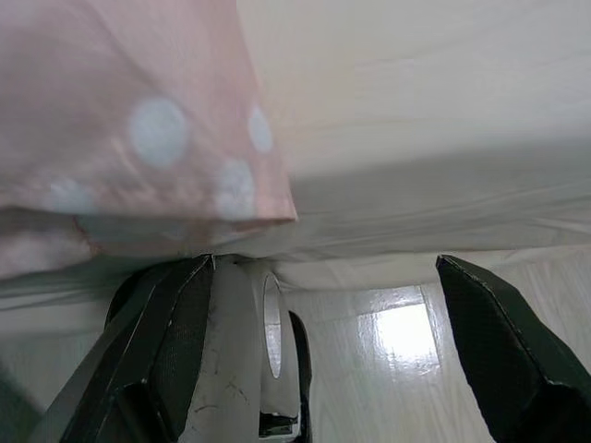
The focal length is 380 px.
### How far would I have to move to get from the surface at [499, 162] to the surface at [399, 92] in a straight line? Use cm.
4.9 centimeters

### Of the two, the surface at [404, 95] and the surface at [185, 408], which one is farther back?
The surface at [404, 95]

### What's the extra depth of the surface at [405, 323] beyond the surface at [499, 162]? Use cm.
46.1 centimeters

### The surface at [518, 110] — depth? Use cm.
13.1 centimeters

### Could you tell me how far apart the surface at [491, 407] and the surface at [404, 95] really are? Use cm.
10.0 centimeters

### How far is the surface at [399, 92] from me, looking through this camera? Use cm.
13.4 centimeters

